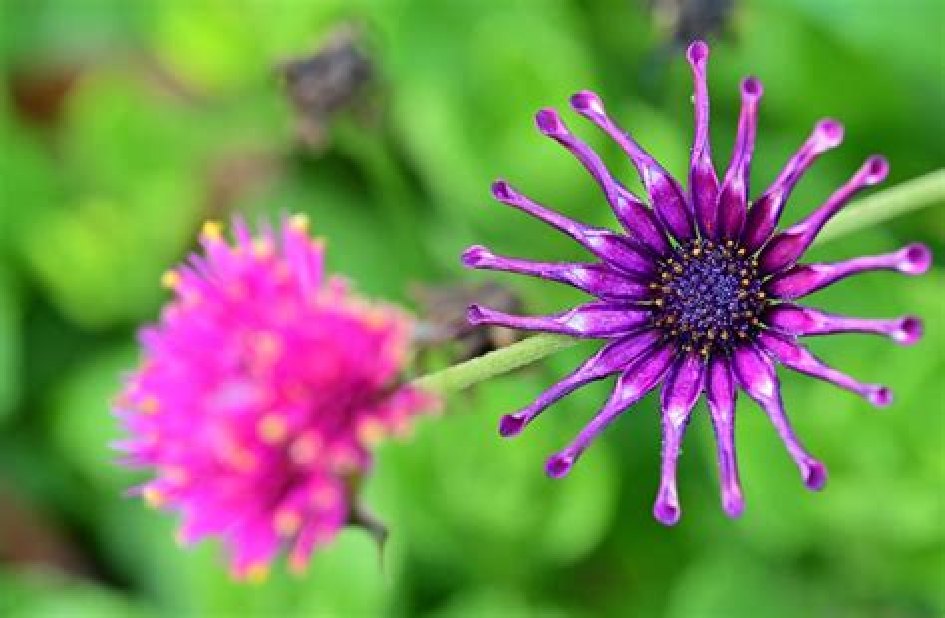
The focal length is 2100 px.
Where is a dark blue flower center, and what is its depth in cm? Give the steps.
Position in the image: (708, 296)
Edge pixels: (704, 353), (712, 244)
Span in pixels = sqrt((712 - 704)^2 + (353 - 244)^2) = 109 px
Real span: about 1.2 cm
Depth = focal length * real span / span in pixels = 2100 * 1.2 / 109 = 23.1 cm
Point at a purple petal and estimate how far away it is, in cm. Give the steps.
Position in the image: (702, 146)
Edge pixels: (698, 40), (706, 236)
Span in pixels = sqrt((706 - 698)^2 + (236 - 40)^2) = 196 px
Real span: about 2.0 cm
Depth = focal length * real span / span in pixels = 2100 * 2.0 / 196 = 21.4 cm
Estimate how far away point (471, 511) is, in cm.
32.1
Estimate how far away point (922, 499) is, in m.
0.301
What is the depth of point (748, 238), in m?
0.222
